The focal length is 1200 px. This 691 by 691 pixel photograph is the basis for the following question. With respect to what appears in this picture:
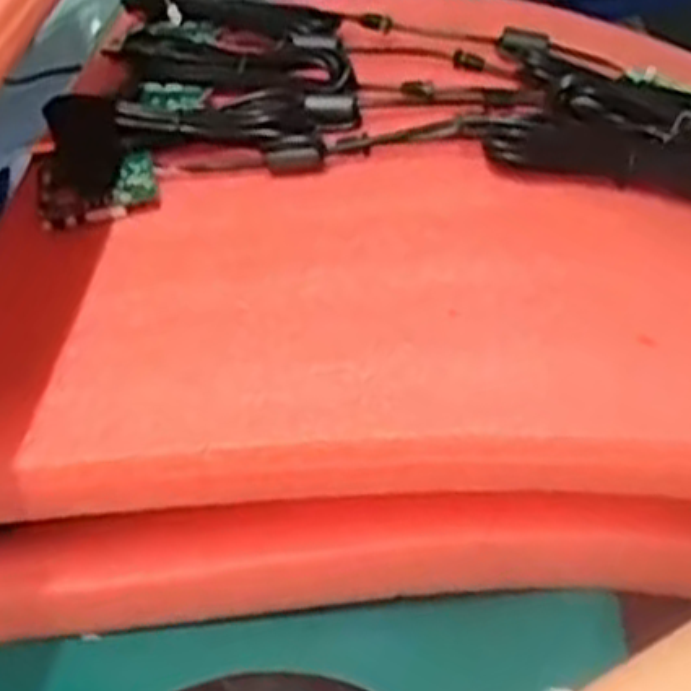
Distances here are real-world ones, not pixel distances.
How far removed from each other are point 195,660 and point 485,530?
121mm

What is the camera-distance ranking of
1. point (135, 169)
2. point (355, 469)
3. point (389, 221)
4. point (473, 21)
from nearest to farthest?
point (355, 469) → point (389, 221) → point (135, 169) → point (473, 21)

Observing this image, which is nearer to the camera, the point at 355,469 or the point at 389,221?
the point at 355,469

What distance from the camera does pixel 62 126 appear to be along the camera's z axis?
64.0 centimetres

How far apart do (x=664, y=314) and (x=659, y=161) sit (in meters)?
0.156

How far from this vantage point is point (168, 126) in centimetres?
64.4

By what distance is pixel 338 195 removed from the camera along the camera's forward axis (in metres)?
0.604

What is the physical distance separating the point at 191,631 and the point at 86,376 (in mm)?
112

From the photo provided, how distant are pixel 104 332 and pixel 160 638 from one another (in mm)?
136

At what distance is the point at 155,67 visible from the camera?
2.350ft

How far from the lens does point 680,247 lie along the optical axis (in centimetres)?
56.5

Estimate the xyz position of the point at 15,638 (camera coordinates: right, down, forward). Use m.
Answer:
(-0.132, 0.117, 0.486)

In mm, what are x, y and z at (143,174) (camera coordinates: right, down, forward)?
(-103, -87, 634)

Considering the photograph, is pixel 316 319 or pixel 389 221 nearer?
pixel 316 319

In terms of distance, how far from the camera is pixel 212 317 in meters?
0.522

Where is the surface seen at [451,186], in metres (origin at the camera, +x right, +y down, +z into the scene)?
(0.052, -0.078, 0.594)

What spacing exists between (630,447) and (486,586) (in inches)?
3.22

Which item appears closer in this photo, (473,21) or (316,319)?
(316,319)

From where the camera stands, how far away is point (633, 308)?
0.494 metres

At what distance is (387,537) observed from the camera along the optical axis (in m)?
0.453

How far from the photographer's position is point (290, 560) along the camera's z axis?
462mm

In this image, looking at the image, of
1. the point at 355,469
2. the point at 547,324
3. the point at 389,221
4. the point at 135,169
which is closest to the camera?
the point at 355,469

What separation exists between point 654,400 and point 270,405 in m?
0.144
